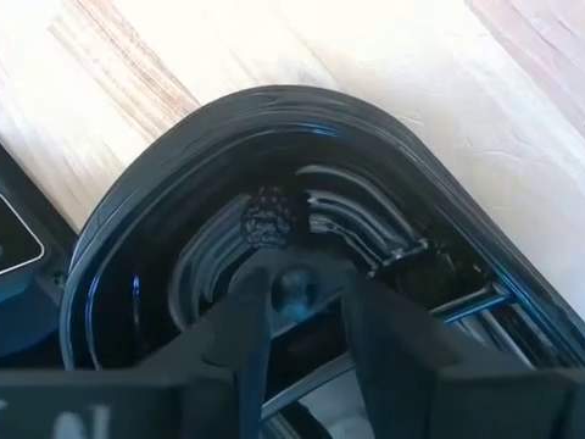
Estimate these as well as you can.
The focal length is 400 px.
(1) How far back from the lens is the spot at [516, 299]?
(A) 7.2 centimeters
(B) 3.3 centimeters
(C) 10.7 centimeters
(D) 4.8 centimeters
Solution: (C)
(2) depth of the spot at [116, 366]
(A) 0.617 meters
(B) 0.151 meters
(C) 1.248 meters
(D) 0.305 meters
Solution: (B)
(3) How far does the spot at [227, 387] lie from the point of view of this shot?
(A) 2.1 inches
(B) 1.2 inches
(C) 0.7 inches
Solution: (A)
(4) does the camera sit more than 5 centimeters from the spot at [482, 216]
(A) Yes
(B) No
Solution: (A)
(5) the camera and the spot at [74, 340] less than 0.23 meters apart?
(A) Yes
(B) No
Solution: (A)
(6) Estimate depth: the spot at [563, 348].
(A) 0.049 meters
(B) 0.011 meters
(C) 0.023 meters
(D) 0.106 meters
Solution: (D)
